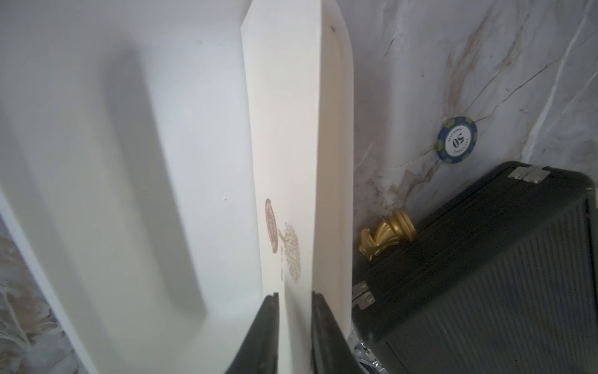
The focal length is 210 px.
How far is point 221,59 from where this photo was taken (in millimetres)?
144

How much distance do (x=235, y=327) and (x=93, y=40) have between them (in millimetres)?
231

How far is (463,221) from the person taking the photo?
0.599 feet

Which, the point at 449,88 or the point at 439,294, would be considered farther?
the point at 449,88

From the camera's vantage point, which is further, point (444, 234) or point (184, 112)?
point (444, 234)

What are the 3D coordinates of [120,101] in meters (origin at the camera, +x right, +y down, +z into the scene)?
(-0.117, -0.053, 0.141)

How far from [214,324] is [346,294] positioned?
13.5 cm

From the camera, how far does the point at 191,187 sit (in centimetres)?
16.3

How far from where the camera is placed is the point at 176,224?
17.0cm

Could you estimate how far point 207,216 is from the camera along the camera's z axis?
0.17 metres

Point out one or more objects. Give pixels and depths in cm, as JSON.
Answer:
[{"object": "blue poker chip", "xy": [457, 139], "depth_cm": 19.2}, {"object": "gold chess knight", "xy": [385, 235], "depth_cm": 19.1}]

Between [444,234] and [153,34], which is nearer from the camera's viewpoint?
[153,34]

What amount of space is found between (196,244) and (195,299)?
54 millimetres

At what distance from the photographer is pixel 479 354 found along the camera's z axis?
0.611 ft

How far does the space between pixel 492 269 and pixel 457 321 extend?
48 mm

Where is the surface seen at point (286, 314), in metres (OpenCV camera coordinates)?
(-0.004, 0.060, 0.105)

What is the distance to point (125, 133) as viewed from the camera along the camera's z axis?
0.15m

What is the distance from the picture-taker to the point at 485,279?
160 mm
